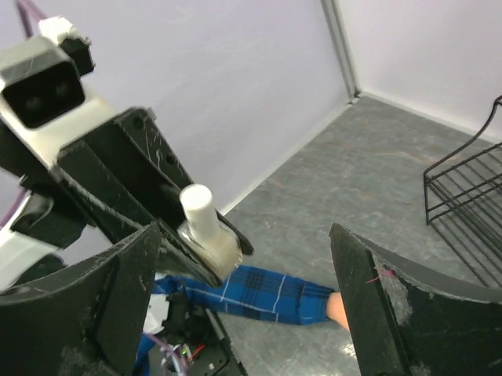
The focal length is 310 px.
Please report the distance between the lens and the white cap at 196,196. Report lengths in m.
It's roughly 0.157 metres from the lens.

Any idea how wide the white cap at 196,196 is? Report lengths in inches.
Approximately 0.6 inches.

